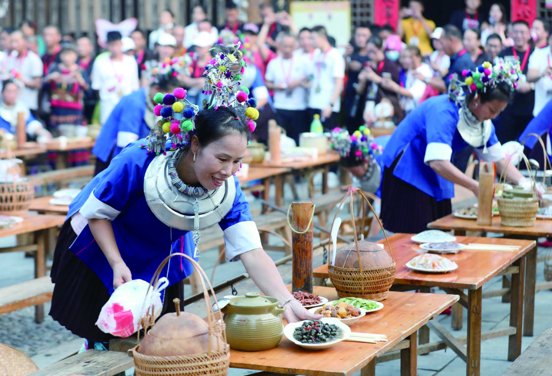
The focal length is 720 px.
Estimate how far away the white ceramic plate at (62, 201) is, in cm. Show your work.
Edge pixels: (49, 200), (72, 200)
True size ~ 14.3 cm
Size in pixels = 72 - 49 = 23 px
Depth = focal length * true size / size in pixels = 720 * 14.3 / 23 = 447.7 cm
